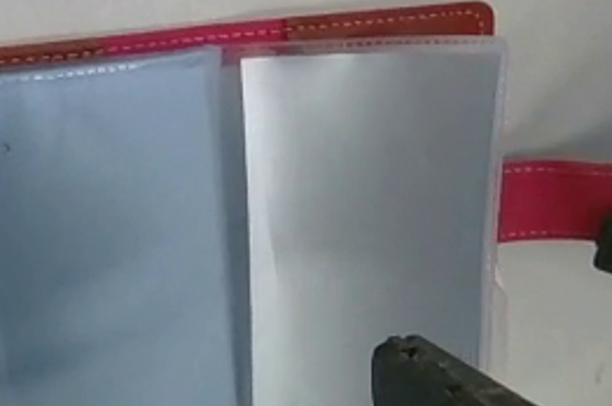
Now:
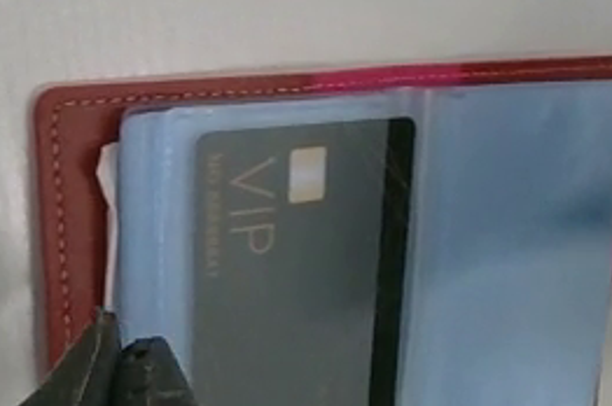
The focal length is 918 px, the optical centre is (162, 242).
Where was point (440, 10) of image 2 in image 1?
out of view
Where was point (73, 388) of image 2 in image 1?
on the gripper
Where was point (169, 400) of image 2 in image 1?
on the gripper
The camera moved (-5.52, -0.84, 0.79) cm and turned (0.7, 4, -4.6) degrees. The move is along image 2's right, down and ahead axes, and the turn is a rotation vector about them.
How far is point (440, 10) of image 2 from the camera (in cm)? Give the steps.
Same point in image 1: out of view, so can't triangulate
Depth by eye ≈ 20.4 cm
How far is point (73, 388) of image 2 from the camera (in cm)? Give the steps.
Same point in image 1: it moves with the camera, so can't triangulate
Depth by eye ≈ 11.5 cm
